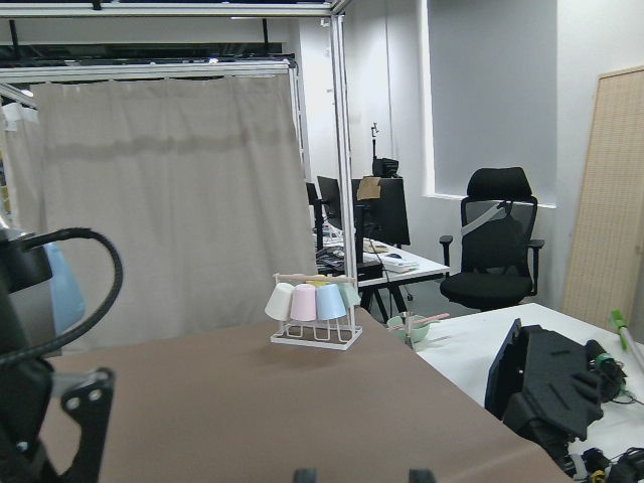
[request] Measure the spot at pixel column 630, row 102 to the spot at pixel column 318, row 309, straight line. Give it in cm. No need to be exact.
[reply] 219 cm.
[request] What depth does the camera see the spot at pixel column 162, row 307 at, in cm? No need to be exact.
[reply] 195 cm.
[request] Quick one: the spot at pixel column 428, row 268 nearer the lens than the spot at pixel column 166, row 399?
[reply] No.
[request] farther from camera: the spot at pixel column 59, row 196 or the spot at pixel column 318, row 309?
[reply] The spot at pixel column 59, row 196.
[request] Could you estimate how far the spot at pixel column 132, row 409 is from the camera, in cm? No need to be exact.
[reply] 99 cm.
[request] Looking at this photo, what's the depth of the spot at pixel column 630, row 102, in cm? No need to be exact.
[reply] 240 cm.
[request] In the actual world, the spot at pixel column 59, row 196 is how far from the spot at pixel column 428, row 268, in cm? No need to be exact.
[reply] 167 cm.
